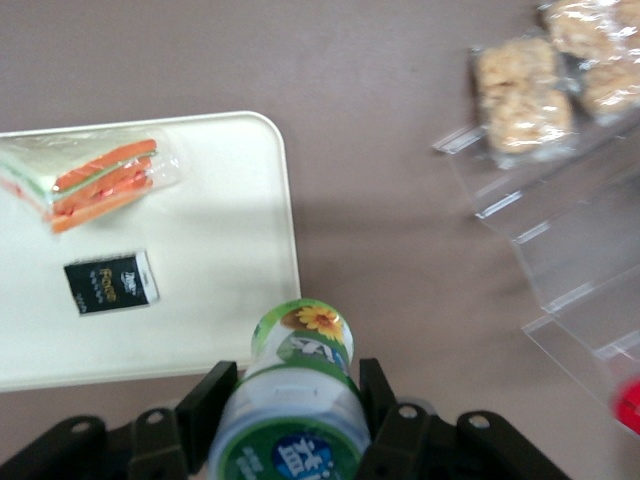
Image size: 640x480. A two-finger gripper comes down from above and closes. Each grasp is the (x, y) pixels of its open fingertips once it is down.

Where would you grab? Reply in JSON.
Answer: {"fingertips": [[107, 243], [128, 311]]}

